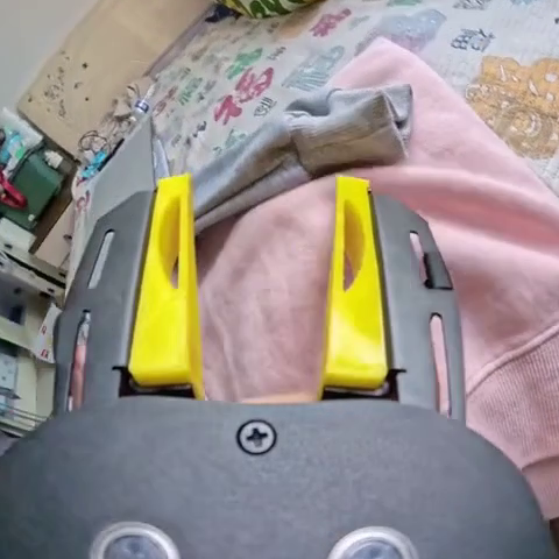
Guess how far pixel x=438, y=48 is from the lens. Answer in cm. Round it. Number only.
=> 47
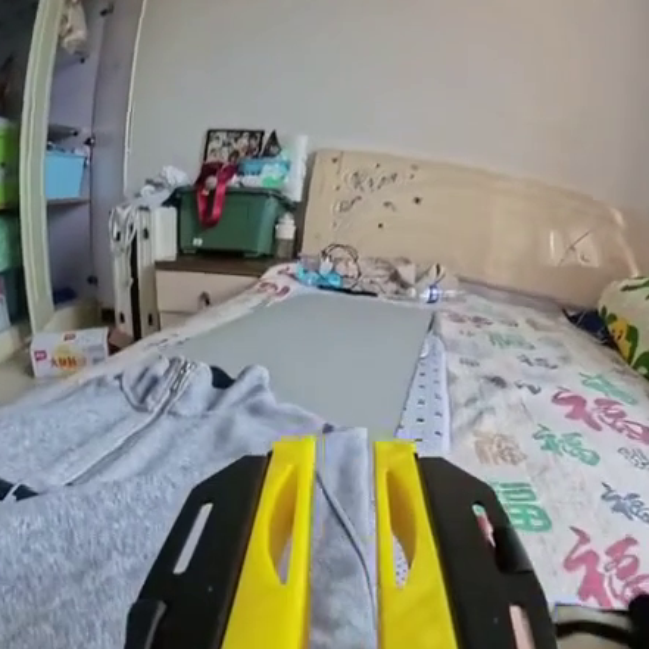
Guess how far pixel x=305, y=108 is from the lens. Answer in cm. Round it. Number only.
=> 224
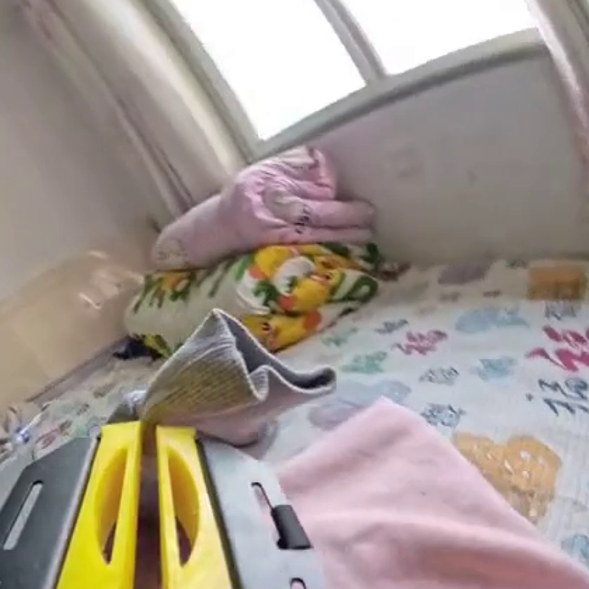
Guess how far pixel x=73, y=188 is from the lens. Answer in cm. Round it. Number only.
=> 238
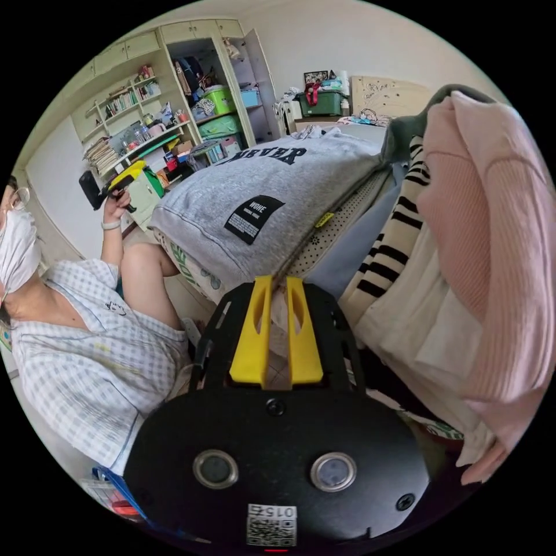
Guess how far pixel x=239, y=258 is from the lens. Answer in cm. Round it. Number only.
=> 22
